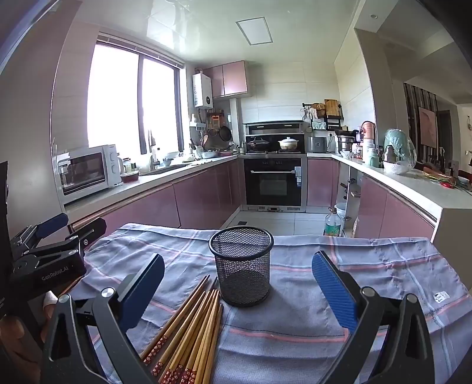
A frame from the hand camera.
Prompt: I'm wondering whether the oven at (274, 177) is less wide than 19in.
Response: No

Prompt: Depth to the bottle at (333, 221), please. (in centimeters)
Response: 156.8cm

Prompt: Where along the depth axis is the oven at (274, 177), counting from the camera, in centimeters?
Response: 234.5cm

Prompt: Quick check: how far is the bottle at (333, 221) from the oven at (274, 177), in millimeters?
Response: 1031mm

